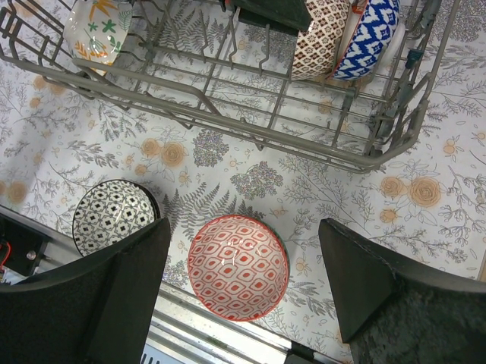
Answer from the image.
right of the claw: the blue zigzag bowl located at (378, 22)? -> Yes.
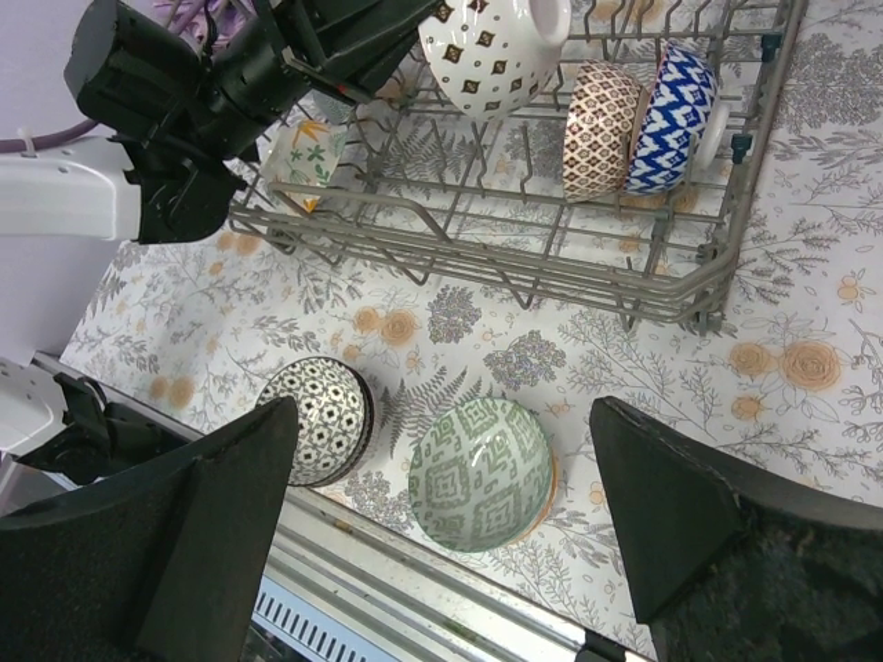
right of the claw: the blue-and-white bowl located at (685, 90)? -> Yes.
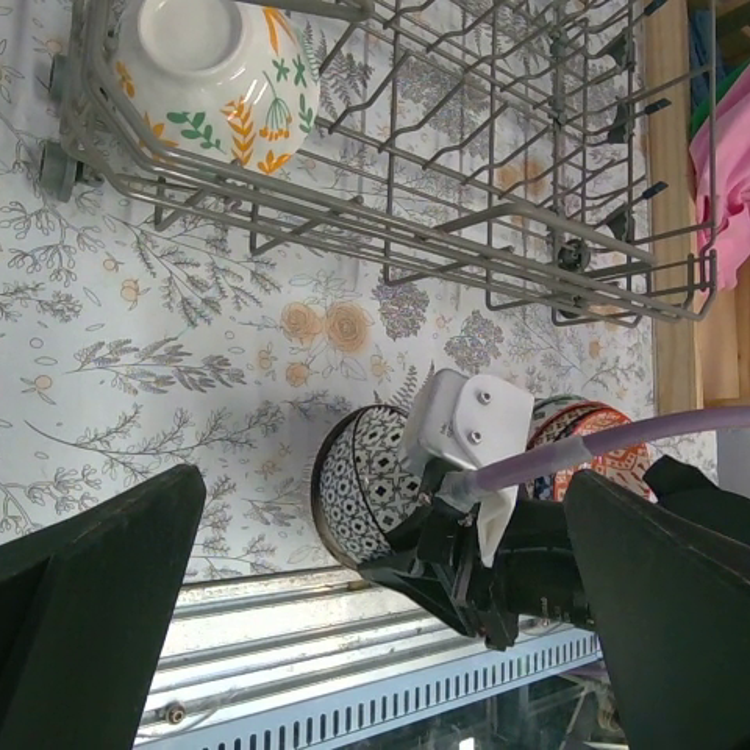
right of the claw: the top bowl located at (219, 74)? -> No.
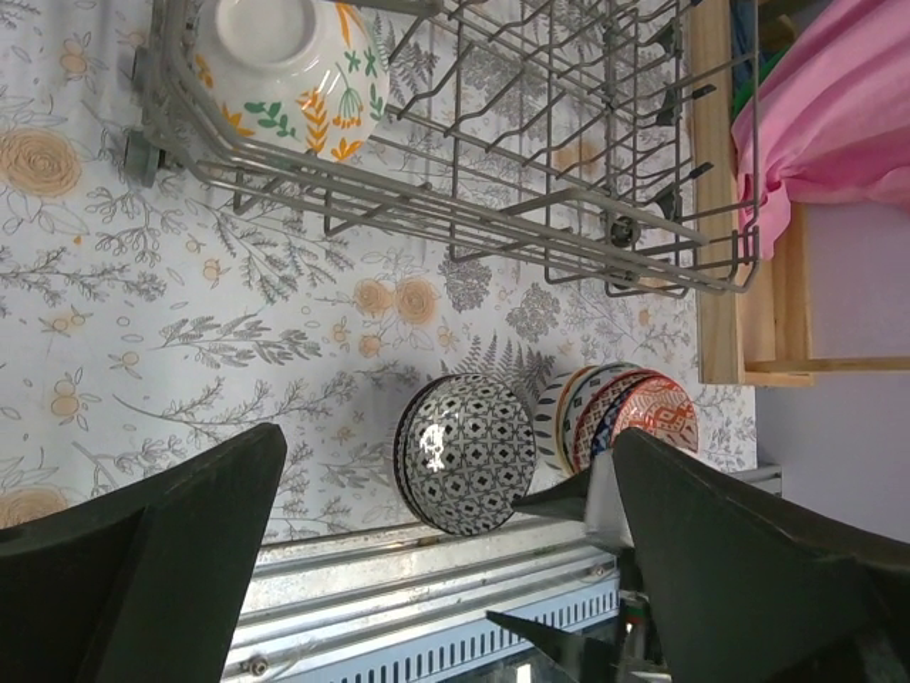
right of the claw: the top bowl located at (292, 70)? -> No.
